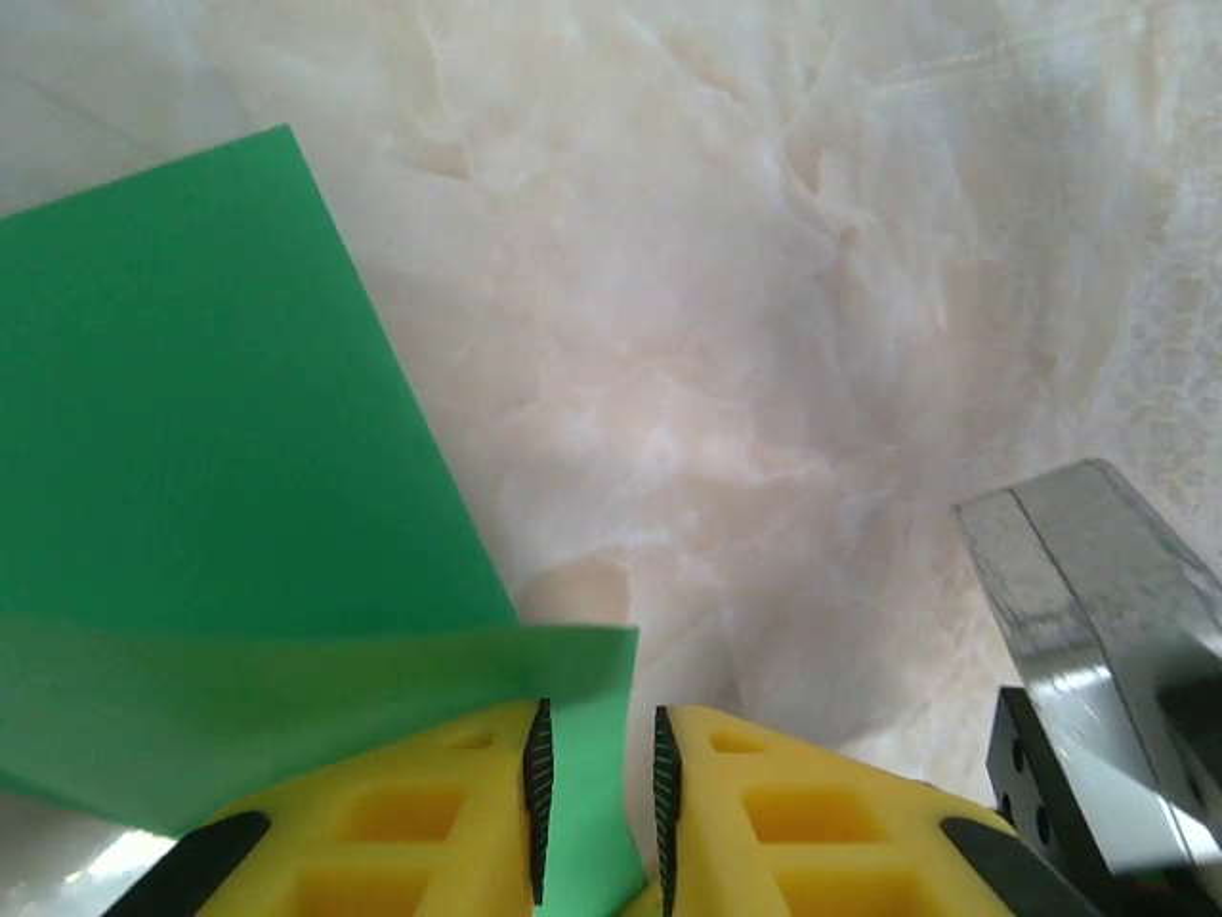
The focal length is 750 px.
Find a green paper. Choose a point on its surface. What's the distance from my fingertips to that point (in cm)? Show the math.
Where the fingertips would meet: pixel (604, 739), depth ≈ 9.4 cm
Green paper: pixel (222, 467), depth ≈ 9.0 cm
Ahead = object depth − fingertip depth = 9.0 − 9.4 = -0.4 cm
Right of the fingertips ≈ -4.6 cm
Down from the fingertips ≈ -3.4 cm
Distance = √(ahead² + right² + down²) = √((-0.4)² + (-4.6)² + (-3.4)²) = 5.7 cm
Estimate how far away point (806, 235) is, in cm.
16.1
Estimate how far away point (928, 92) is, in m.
0.185
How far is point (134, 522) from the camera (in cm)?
8.6
